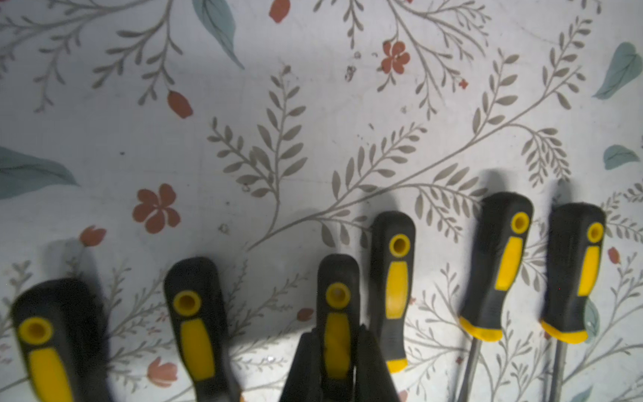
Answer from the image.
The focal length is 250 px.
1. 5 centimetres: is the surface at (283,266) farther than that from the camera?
Yep.
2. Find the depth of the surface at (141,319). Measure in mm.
Its depth is about 97 millimetres.
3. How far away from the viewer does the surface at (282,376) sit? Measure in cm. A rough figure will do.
Its depth is about 11 centimetres.
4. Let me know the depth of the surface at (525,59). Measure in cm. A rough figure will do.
The surface at (525,59) sits about 11 centimetres away.
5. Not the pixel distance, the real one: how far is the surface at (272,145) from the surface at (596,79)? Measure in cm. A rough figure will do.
Close to 15 centimetres.
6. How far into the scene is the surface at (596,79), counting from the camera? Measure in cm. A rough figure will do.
About 11 centimetres.
